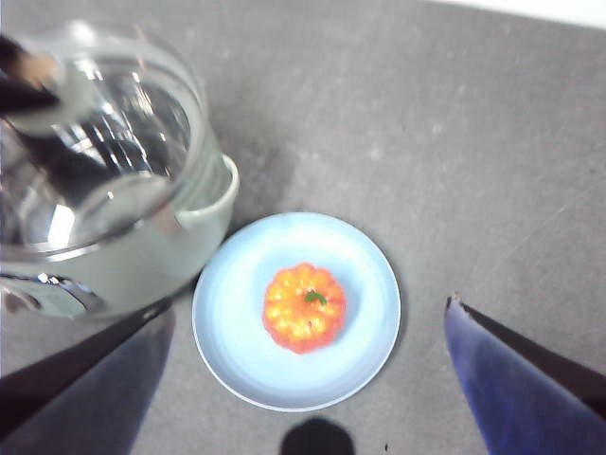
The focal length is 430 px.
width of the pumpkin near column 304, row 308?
7.6 cm

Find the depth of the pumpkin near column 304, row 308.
37.2 cm

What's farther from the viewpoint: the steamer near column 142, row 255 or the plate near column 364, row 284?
the plate

